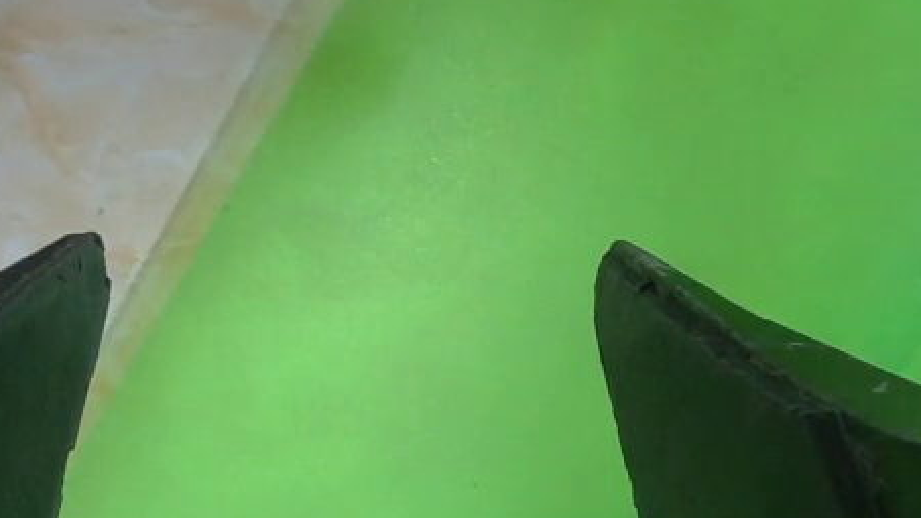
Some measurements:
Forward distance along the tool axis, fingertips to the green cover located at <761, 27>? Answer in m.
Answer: Around 0.088 m
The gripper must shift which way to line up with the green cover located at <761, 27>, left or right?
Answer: Right
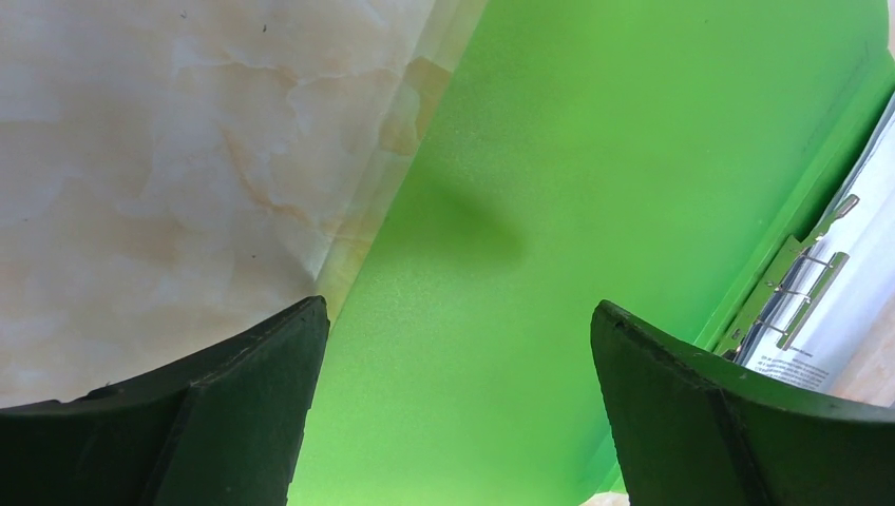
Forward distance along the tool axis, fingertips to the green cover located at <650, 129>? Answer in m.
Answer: Around 0.083 m
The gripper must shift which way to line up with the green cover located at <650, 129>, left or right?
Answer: Right
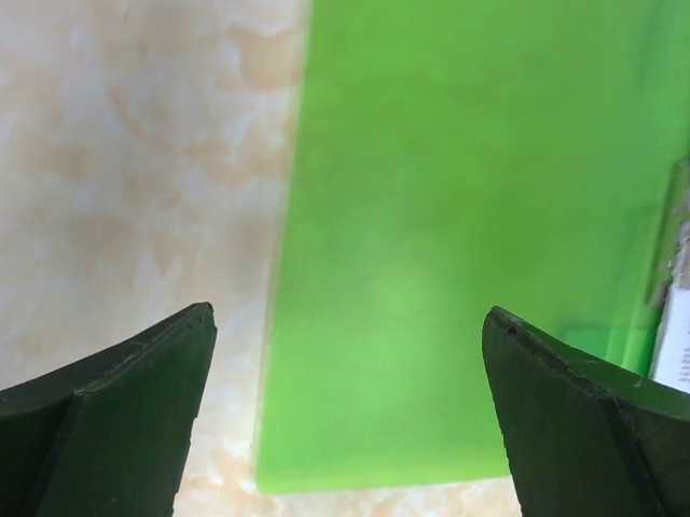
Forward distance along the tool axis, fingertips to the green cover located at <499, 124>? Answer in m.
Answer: Around 0.139 m
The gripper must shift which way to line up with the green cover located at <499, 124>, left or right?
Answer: Right
